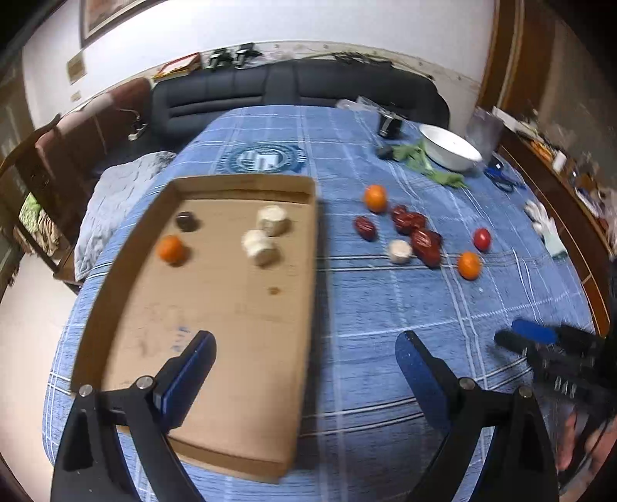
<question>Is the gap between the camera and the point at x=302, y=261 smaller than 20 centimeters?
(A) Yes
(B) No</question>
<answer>(B)</answer>
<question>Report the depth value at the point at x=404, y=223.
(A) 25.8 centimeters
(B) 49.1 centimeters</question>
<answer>(A)</answer>
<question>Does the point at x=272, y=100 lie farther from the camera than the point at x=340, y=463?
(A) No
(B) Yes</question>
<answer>(B)</answer>
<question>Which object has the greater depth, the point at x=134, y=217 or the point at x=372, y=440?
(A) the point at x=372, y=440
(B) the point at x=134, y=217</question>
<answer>(B)</answer>
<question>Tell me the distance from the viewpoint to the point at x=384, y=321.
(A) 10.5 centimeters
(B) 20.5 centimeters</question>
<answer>(B)</answer>
